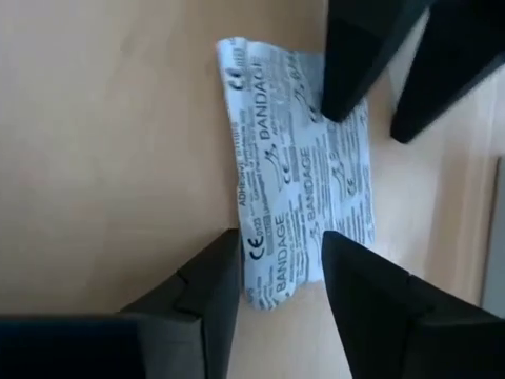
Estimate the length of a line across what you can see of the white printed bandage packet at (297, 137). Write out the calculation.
Actual size ≈ 8.4 cm
Edges: (288, 50), (314, 281)
Apparent size = sqrt((314 - 288)^2 + (281 - 50)^2) = 232 px
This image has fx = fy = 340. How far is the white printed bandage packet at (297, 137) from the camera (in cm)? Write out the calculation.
Distance = focal length * actual size / apparent size = 340 * 8.4 / 232 = 12.3 cm
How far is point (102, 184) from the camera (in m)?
0.080
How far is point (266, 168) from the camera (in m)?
0.112
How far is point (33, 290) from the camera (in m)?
0.071
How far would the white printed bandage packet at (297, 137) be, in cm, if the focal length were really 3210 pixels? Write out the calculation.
Distance = focal length * actual size / apparent size = 3210 * 8.4 / 232 = 116.2 cm
